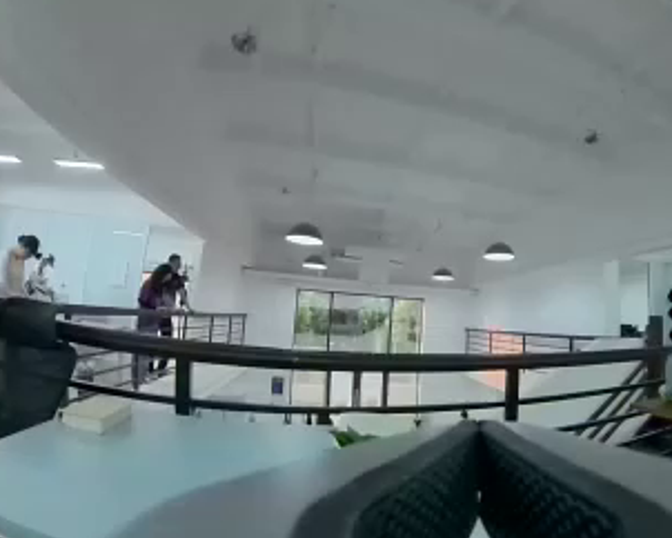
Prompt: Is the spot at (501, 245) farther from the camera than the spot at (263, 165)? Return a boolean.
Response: false

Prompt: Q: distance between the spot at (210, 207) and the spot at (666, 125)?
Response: 21ft

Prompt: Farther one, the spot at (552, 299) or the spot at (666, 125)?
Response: the spot at (552, 299)

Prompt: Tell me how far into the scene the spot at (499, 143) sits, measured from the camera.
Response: 13ft

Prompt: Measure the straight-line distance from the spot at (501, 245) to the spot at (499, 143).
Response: 5ft

